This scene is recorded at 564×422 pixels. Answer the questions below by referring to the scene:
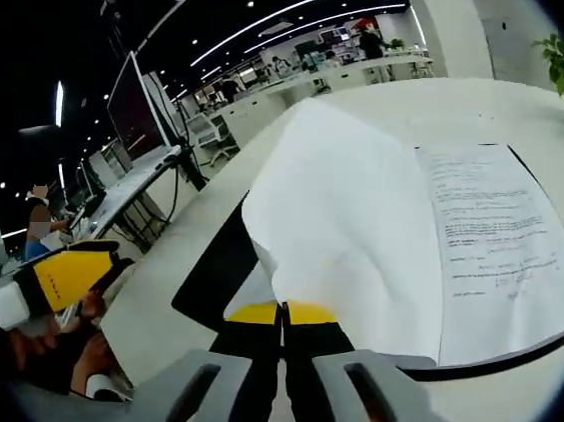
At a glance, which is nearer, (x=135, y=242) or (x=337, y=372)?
(x=337, y=372)

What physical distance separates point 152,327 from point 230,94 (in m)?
4.828

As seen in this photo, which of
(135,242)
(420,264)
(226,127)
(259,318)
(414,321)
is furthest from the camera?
(226,127)

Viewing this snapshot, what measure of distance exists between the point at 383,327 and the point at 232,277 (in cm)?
17.2

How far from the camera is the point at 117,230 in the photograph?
1292mm

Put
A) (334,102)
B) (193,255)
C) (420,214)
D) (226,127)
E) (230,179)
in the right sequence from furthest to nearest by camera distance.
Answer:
(226,127) > (334,102) > (230,179) > (193,255) > (420,214)

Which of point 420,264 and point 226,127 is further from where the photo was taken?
point 226,127

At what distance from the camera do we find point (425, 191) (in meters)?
0.199

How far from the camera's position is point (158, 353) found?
0.176 metres

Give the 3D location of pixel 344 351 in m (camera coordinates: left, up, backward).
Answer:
(-0.022, -0.049, -0.060)

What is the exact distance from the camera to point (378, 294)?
14.0 cm

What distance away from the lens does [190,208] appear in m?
0.452

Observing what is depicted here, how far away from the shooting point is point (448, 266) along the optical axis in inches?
5.06

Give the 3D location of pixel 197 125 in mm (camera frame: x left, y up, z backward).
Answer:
(1274, 1305, -2856)

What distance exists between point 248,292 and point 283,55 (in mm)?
6542

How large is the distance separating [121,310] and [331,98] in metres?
0.964

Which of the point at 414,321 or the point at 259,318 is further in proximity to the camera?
the point at 414,321

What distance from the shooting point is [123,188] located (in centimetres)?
38.4

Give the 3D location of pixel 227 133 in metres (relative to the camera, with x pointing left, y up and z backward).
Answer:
(0.799, 1.154, -2.928)

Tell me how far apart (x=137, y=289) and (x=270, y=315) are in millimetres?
328

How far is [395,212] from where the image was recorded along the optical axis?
0.616 ft

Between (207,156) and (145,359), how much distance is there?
3340 mm

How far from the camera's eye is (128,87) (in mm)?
310
